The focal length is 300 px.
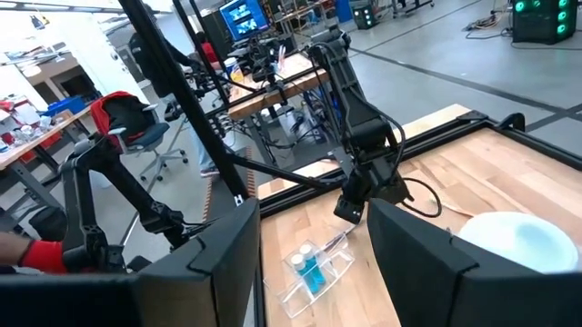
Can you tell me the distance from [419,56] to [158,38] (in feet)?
13.327

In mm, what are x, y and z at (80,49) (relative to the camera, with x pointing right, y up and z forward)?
(-3430, 1835, 4801)

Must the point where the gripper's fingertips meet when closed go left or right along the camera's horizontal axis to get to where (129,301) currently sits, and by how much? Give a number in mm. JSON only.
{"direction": "left", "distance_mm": 29}

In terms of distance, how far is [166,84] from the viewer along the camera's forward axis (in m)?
0.680

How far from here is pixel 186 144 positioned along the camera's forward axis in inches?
175.38

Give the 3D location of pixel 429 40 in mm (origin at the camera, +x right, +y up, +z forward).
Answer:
(2060, 1779, 4313)

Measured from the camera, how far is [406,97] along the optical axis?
3.097 m

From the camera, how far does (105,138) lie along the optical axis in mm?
777

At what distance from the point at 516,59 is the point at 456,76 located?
53.6 cm

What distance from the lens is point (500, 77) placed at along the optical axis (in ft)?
8.977

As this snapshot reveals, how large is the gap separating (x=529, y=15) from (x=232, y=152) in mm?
3699

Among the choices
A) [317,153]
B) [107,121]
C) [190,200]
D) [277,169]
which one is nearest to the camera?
[277,169]

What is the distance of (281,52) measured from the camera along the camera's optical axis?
2343mm

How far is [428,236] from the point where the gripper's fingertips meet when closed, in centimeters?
4.2

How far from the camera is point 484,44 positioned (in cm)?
348.6

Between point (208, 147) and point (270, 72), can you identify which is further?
point (270, 72)

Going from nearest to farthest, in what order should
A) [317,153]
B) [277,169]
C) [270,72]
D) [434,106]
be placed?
[277,169], [270,72], [317,153], [434,106]

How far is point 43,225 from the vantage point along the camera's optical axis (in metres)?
3.221

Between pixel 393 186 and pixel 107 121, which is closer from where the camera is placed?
pixel 393 186

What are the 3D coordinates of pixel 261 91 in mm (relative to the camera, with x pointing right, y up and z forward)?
(-198, 494, 2082)

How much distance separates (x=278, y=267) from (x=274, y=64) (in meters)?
1.706

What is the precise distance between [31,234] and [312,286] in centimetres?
411.3

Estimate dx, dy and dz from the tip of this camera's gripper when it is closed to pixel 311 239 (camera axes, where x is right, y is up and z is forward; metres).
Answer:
(0.044, -0.177, 0.629)

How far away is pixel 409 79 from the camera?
347.8cm

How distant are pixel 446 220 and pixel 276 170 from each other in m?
0.433

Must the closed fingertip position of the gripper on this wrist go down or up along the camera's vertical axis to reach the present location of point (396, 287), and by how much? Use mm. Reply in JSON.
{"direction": "down", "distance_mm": 18}

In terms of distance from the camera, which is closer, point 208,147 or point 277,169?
point 208,147
